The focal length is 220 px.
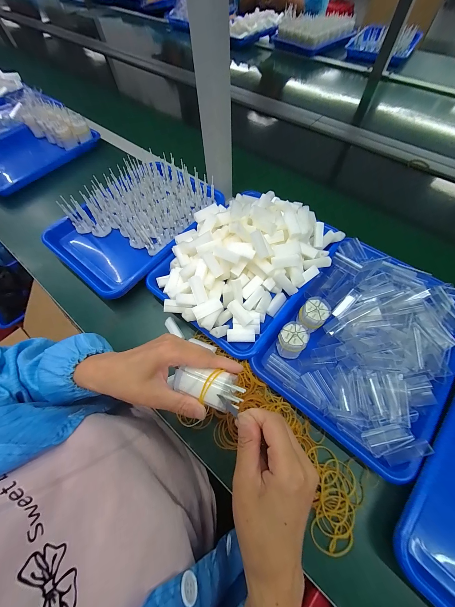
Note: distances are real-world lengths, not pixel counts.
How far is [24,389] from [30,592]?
0.670ft

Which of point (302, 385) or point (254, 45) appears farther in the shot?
point (254, 45)

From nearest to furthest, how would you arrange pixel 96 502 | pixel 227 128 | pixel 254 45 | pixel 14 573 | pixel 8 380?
1. pixel 14 573
2. pixel 96 502
3. pixel 8 380
4. pixel 227 128
5. pixel 254 45

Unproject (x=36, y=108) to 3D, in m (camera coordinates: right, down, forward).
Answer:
(-0.568, -0.579, 0.665)

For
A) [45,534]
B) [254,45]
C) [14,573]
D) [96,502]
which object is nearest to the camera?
[14,573]

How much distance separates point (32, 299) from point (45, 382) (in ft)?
2.195

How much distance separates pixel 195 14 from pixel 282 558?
0.605 m

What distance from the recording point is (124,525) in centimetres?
19.4

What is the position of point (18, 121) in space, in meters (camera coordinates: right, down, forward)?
(-0.633, -0.553, 0.680)

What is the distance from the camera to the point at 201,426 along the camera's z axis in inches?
12.82

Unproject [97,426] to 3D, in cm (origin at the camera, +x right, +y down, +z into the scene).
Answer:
(-14.8, 14.0, 25.6)

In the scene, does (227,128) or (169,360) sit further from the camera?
(227,128)

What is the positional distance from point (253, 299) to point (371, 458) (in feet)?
0.866

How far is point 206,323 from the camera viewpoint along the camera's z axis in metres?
0.345

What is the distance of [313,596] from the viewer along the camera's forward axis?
42.7cm

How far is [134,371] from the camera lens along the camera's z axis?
0.736 feet

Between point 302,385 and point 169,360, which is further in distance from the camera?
point 302,385

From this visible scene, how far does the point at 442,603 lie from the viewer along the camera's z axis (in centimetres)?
22.6

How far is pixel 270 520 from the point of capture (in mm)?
165

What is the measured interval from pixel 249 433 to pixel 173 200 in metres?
0.491

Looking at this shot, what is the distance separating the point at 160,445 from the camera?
1.077 feet

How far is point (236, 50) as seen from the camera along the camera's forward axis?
1.026 m

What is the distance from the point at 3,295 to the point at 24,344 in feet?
2.076
